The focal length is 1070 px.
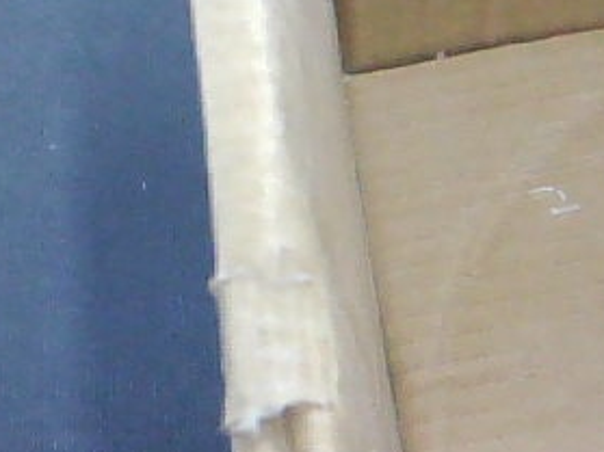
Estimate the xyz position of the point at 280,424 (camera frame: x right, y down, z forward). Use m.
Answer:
(-0.002, 0.019, 0.100)

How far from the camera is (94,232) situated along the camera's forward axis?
1.512ft

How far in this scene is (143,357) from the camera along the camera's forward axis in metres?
0.414

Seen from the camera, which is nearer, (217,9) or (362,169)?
(217,9)

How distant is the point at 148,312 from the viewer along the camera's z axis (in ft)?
1.386

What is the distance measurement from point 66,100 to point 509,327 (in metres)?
0.289

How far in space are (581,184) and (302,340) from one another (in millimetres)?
231

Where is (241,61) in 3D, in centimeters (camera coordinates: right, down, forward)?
(-0.7, -1.8, 11.9)

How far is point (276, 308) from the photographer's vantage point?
106mm

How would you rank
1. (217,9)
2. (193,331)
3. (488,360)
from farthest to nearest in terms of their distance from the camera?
(193,331) > (488,360) > (217,9)

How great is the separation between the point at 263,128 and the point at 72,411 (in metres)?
0.329

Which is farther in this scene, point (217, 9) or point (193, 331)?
point (193, 331)

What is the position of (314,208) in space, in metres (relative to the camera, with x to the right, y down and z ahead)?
(0.002, -0.002, 0.124)

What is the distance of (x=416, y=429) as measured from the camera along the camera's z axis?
28.9 centimetres

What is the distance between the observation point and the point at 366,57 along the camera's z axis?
1.155 feet

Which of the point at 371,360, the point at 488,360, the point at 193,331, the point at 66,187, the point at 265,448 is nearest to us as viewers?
the point at 265,448

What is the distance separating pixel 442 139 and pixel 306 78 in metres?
0.190

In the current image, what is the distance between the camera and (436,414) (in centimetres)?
28.9

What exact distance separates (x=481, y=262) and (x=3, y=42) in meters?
0.331

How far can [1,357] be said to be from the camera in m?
0.455

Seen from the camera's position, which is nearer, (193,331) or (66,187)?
(193,331)

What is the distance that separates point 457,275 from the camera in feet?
1.012
